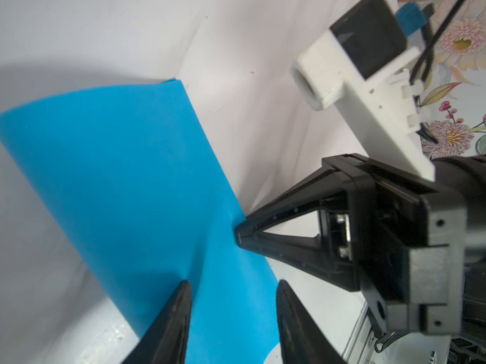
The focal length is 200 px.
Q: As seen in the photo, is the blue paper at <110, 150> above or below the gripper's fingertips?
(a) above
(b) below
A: a
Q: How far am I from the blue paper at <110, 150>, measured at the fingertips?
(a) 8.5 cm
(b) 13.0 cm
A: a
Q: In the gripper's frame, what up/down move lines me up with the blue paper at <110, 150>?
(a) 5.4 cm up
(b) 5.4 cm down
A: a
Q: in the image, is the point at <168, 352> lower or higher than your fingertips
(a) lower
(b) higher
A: a
